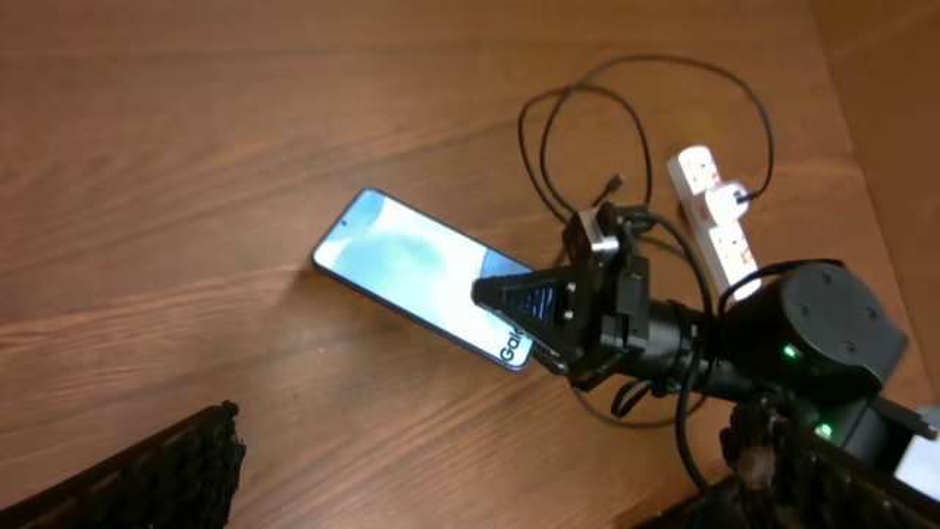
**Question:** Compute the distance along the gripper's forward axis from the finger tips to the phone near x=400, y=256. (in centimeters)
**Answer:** 22

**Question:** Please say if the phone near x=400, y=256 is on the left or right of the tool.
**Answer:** left

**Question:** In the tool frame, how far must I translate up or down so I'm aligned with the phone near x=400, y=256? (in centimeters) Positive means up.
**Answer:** -7

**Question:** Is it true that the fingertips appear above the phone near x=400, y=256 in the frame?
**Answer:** no

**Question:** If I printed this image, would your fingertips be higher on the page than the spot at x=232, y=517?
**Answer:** yes

